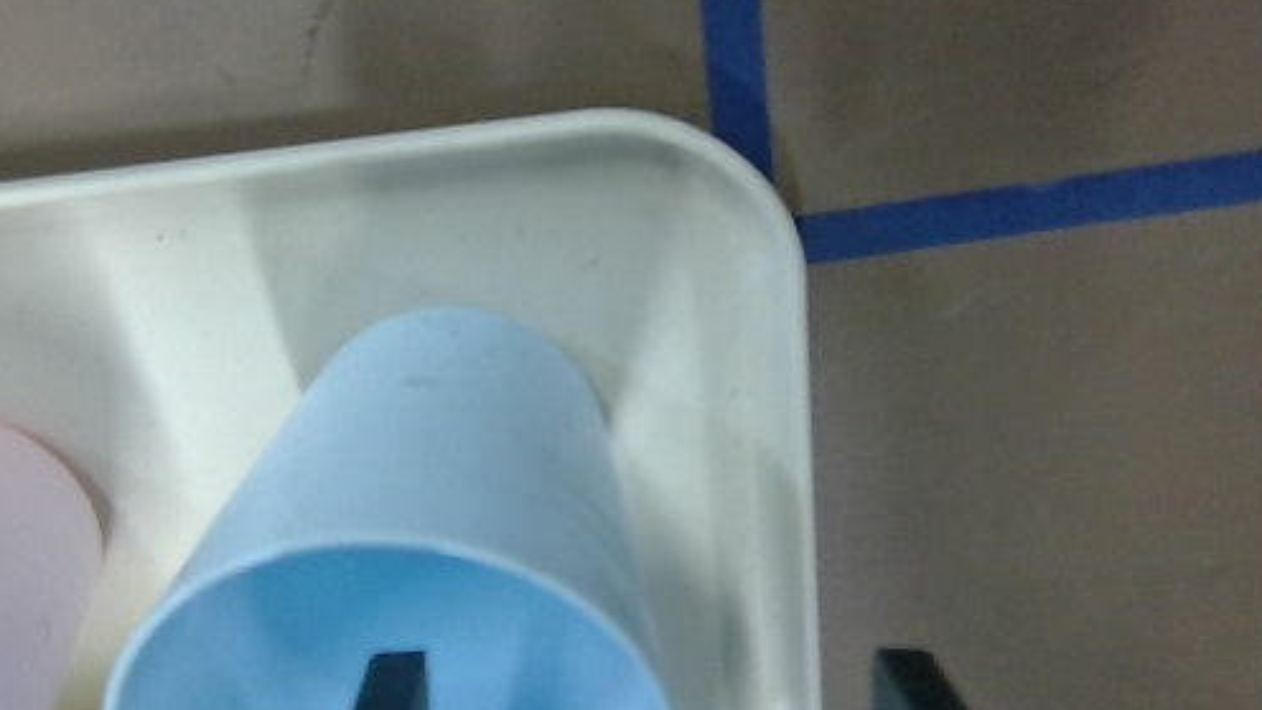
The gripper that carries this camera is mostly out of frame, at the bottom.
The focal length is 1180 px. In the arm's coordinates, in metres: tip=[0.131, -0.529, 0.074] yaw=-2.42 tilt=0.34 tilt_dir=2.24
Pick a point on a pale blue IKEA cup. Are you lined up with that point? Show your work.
Pale blue IKEA cup: pixel (436, 505)
Spot straight below the gripper: (658, 682)
Gap right in the image ≈ -0.030 m
Gap up in the image ≈ 0.026 m
Image right, in the arm's axes = (cos(yaw), sin(yaw)) = (cos(-2.42), sin(-2.42)) = (-0.751, -0.661)
Image up, in the arm's axes = (-sin(yaw), cos(yaw)) = (0.661, -0.751)
Move = gap right × image right + gap up × image up = -0.030 × (-0.751, -0.661) + 0.026 × (0.661, -0.751) = (0.040, 0.000) m
Target = tip + move = (0.131, -0.529) + (0.040, 0.000) = (0.171, -0.529) m
Distance to move = √(0.040² + 0.000²) = 0.040 m
Lined up (within 0.02 m)? 0.040 ≥ 0.02, so no
